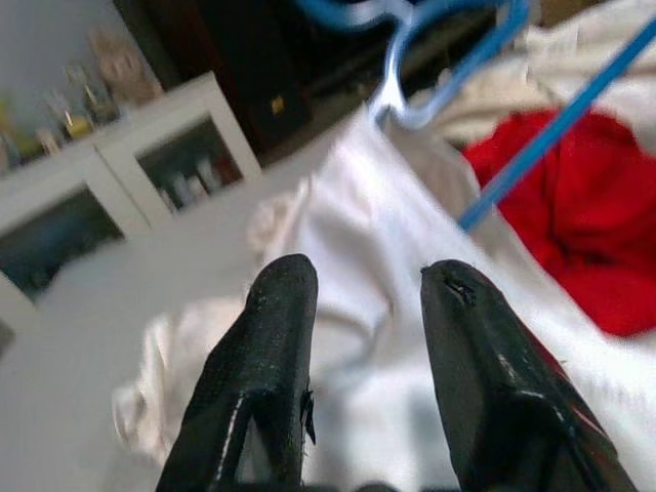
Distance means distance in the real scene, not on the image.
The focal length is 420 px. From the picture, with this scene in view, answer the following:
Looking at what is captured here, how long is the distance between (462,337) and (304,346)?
0.089 feet

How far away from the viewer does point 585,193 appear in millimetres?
289

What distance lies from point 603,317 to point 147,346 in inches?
13.14

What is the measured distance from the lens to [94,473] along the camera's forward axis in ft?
1.083

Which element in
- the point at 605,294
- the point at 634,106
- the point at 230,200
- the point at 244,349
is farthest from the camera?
the point at 230,200

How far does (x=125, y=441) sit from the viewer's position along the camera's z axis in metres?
0.298

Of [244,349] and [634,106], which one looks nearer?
[244,349]

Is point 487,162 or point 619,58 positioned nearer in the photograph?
point 619,58

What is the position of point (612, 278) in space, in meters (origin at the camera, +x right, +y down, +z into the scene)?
(0.182, 0.020, 0.269)

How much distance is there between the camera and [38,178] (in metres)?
0.891

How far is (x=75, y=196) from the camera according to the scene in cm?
94.4

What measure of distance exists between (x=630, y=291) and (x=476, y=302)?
0.795ft

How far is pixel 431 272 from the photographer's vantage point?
91mm

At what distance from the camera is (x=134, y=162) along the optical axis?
1.018 meters

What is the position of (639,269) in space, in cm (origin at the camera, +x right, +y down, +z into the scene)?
(19.7, 1.4, 26.6)

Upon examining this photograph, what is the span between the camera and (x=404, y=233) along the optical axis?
146mm

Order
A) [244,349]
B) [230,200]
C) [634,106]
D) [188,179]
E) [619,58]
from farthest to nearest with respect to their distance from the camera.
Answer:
[188,179]
[230,200]
[634,106]
[619,58]
[244,349]

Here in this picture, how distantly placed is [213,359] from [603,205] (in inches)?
11.65

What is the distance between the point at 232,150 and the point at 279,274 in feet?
3.856

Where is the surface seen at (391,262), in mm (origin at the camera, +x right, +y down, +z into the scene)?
(20, 5, 140)

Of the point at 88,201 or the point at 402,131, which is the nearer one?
the point at 402,131

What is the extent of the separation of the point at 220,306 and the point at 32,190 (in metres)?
0.802

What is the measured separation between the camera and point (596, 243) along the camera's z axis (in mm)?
276
